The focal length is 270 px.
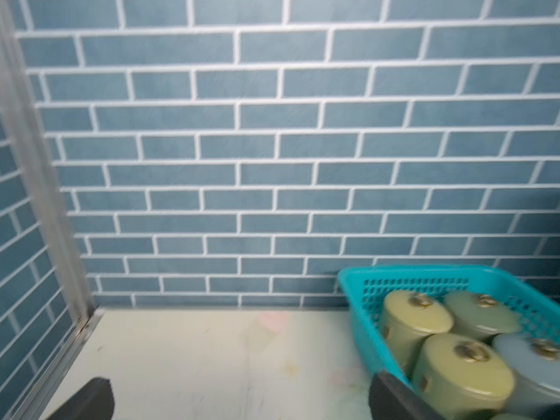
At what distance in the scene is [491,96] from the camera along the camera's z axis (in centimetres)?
43.6

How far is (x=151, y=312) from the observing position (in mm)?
469

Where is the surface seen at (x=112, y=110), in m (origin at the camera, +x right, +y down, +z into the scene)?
(-0.252, -0.139, 0.381)

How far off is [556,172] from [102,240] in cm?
75.2

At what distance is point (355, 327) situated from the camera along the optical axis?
1.348 feet

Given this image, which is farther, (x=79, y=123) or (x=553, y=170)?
(x=553, y=170)

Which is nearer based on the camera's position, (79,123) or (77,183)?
(79,123)

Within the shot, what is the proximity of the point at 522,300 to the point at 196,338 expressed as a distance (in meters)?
0.48

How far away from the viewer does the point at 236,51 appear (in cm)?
37.7

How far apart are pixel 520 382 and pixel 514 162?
301 millimetres

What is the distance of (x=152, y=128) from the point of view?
1.303 ft

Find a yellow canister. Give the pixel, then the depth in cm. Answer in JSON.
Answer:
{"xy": [462, 369], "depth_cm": 31.6}

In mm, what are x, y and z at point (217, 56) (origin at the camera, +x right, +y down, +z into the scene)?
(-90, -198, 375)

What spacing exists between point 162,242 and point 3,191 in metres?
0.24

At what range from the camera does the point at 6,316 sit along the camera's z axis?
0.33 metres

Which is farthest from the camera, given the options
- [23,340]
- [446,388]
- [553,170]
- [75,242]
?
[553,170]

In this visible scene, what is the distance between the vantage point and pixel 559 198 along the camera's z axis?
507 mm

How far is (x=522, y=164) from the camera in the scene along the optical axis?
479 mm
